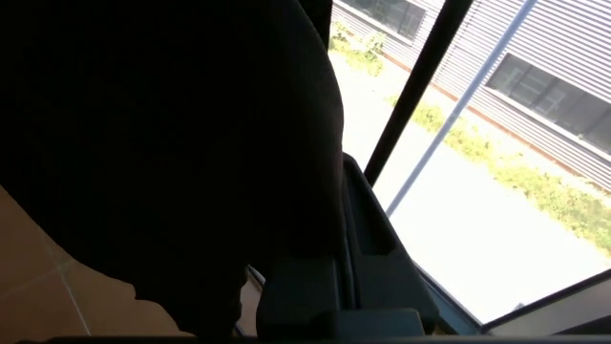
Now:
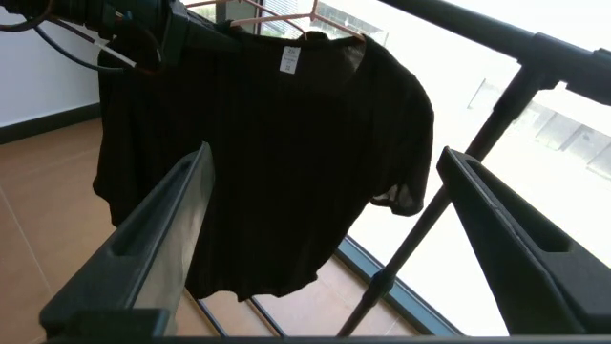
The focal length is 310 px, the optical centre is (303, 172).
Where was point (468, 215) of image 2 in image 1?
on the gripper
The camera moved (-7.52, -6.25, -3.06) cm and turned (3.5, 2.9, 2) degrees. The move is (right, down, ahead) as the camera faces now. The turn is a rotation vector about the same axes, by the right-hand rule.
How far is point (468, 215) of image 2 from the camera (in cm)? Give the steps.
Match in image 1: it moves with the camera, so can't triangulate
Depth ≈ 12.0 cm
